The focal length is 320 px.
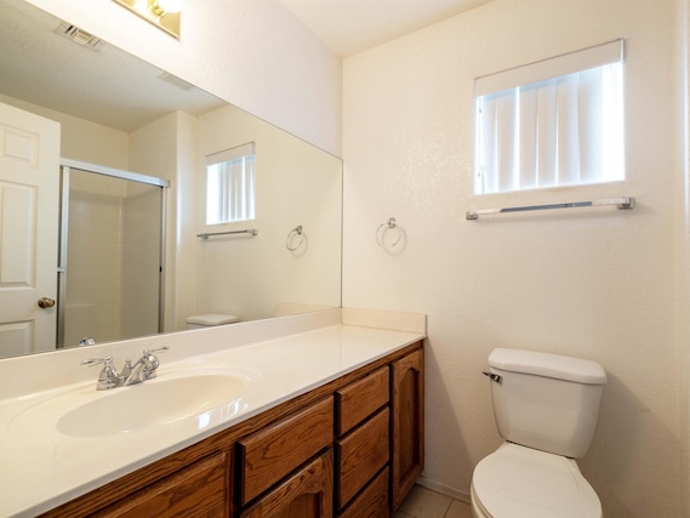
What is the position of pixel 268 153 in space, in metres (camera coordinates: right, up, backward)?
(-0.38, 0.53, -1.64)

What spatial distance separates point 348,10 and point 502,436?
2122 millimetres

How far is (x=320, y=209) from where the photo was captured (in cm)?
198

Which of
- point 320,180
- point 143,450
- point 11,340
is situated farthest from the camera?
point 320,180

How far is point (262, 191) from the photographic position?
167cm

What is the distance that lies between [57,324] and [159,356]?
294 mm

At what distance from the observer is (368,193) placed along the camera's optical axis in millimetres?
1936

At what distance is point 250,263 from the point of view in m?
1.55

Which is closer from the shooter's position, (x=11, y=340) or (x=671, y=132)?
(x=11, y=340)

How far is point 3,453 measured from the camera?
608 mm

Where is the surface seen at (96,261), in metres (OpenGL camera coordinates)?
(-0.78, -0.01, -1.05)

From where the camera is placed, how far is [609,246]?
1298mm

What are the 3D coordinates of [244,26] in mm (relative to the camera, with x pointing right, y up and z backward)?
(-435, 1014, -1432)

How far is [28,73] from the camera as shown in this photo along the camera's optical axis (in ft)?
3.03

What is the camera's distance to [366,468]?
1.19 meters

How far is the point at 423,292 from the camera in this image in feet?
5.67

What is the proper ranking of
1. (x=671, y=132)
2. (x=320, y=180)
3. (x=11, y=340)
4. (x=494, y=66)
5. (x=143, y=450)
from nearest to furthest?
(x=143, y=450), (x=11, y=340), (x=671, y=132), (x=494, y=66), (x=320, y=180)

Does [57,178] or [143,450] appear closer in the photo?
[143,450]

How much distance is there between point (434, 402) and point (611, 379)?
78 cm

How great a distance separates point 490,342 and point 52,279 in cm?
168

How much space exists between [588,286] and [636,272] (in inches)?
6.6

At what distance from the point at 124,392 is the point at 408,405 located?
1143mm

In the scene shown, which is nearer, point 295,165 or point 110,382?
point 110,382
